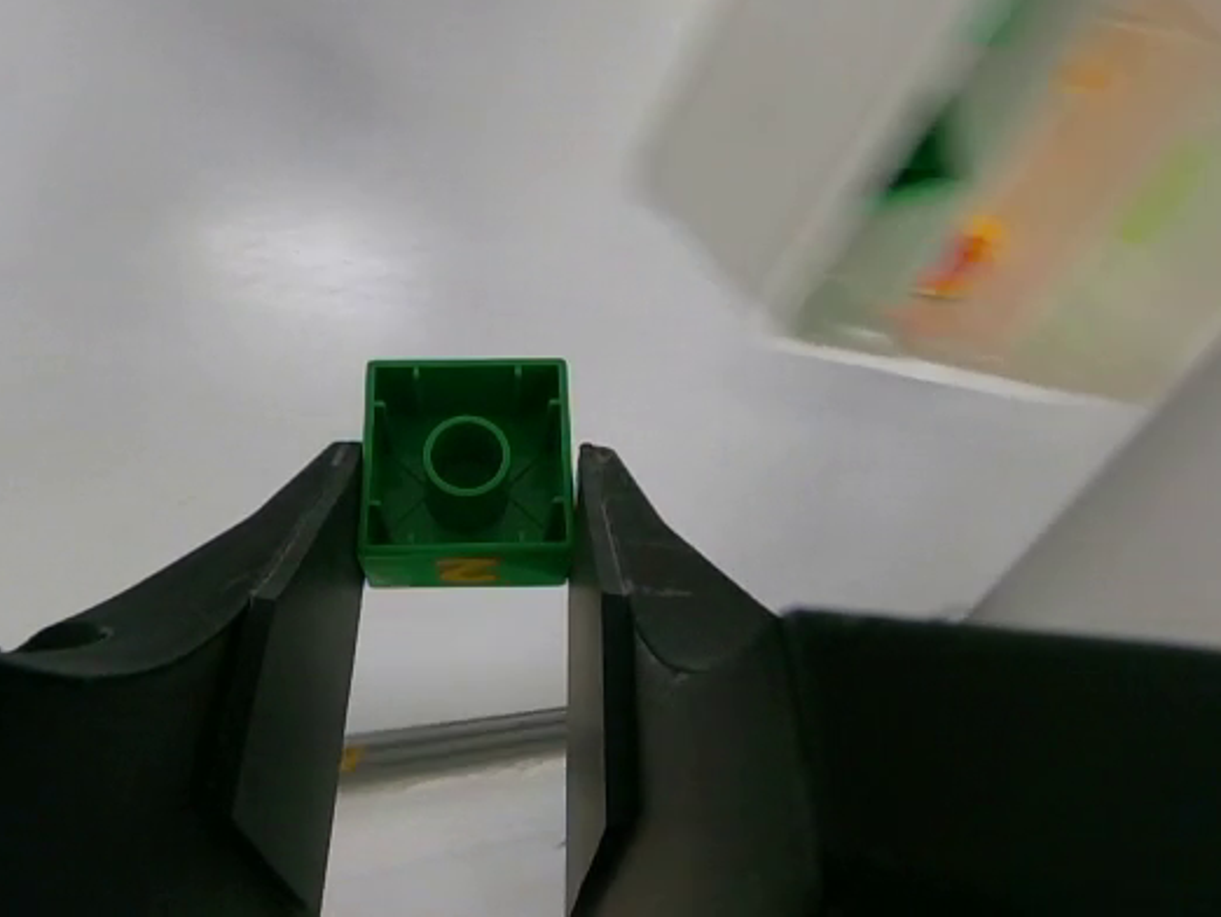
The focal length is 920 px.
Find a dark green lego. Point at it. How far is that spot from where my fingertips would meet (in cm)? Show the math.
Where the fingertips would meet: at (449, 467), depth ≈ 14.9 cm
Dark green lego: at (468, 483), depth ≈ 14.9 cm
Ahead = object depth - fingertip depth = 14.9 - 14.9 = 0.0 cm
Right of the fingertips ≈ 0.3 cm
Down from the fingertips ≈ 0.3 cm
Total distance = √(ahead² + right² + down²) = √(0.0² + 0.3² + 0.3²) = 0.4 cm
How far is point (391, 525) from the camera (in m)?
0.14
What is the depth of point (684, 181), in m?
0.30
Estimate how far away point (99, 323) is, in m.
0.27
